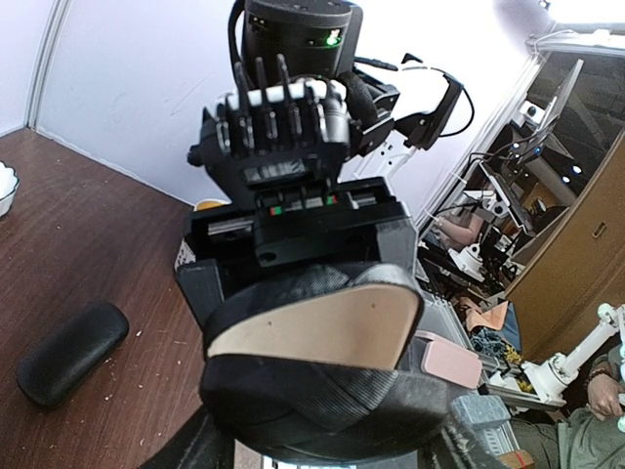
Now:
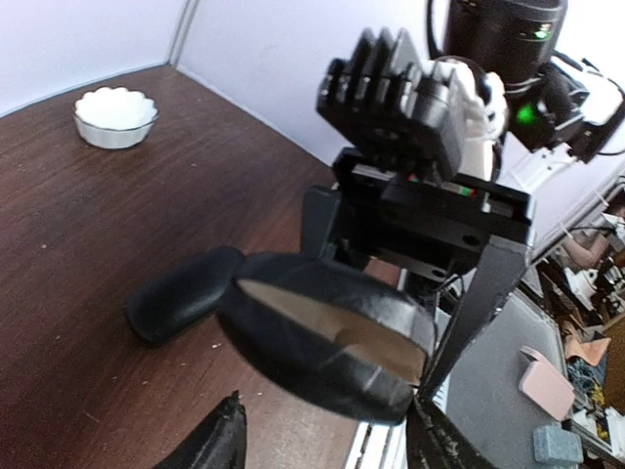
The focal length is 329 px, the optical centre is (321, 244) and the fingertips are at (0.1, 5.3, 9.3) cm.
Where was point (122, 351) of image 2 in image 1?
[24, 420]
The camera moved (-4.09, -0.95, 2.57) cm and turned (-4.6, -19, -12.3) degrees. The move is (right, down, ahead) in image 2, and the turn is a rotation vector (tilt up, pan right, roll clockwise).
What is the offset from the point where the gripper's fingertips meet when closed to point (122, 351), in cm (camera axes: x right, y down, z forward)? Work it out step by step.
In image 1: (24, 420)
Lens distortion: too large to triangulate
Depth ≈ 27.0 cm
Right of the camera ≈ -19.4 cm
Down from the camera ≈ 10.4 cm
From the fingertips = (right, down, depth) - fingertips = (-19.4, 10.4, 27.0) - (0.1, 5.3, 9.3) = (-19.5, 5.1, 17.7) cm
Would closing now pinch that exact spot? no
